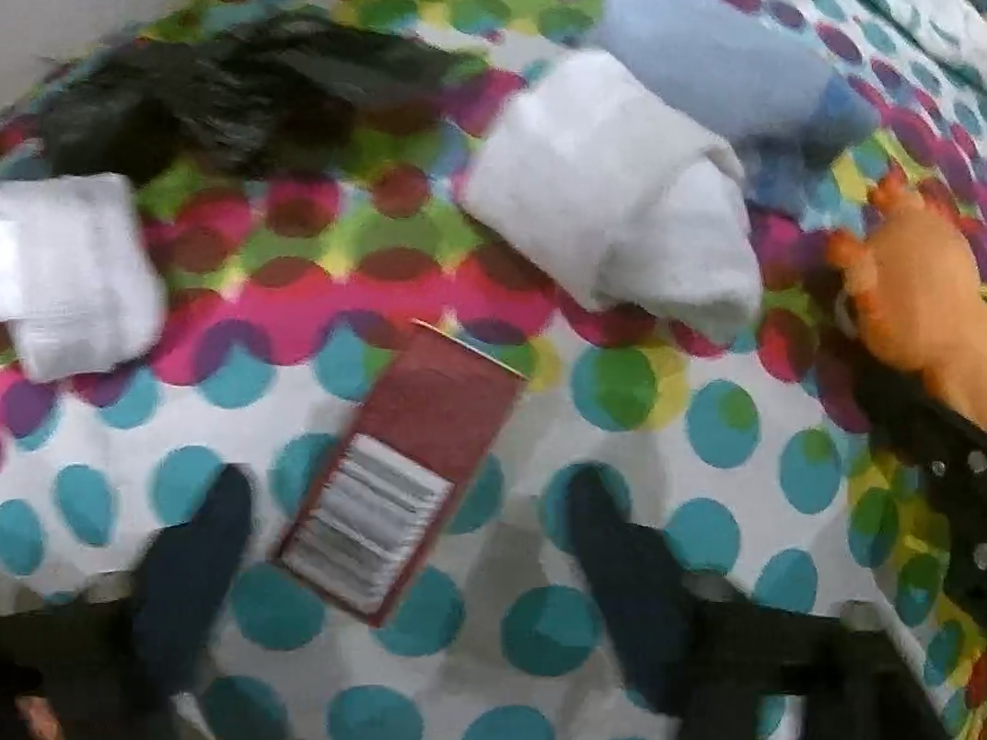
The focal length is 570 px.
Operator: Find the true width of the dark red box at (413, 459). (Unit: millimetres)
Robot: Around 26 mm across.
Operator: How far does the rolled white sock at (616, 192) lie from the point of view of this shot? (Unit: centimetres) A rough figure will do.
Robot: Maybe 11 cm.
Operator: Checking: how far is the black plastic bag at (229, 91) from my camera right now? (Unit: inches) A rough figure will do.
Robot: Approximately 5 in.
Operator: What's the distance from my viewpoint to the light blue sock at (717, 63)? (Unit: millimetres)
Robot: I'd say 131 mm.
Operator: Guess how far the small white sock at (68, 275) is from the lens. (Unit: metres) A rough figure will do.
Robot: The camera is 0.12 m from the small white sock at (68, 275).
